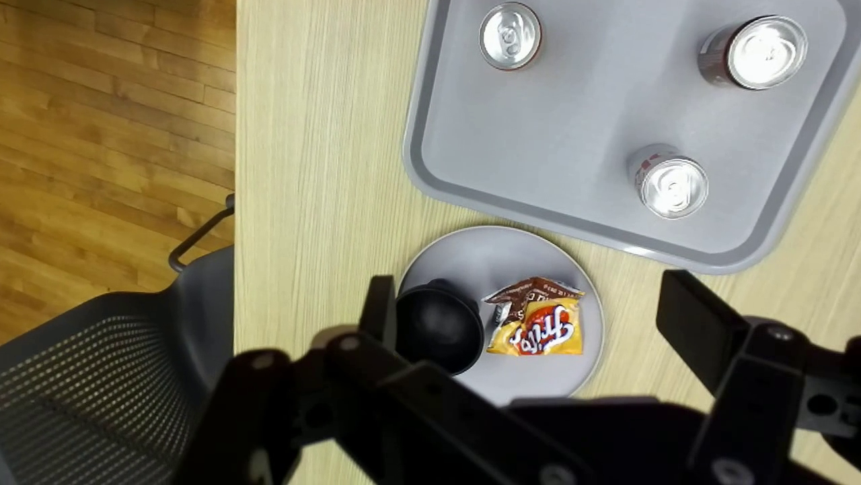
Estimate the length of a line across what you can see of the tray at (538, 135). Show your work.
Actual size ≈ 42.5 cm
Edge pixels: (405, 137), (829, 137)
Apparent size = 829 − 405 = 424 px
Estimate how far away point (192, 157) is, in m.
1.515
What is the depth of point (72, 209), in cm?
169.8
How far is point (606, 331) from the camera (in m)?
0.603
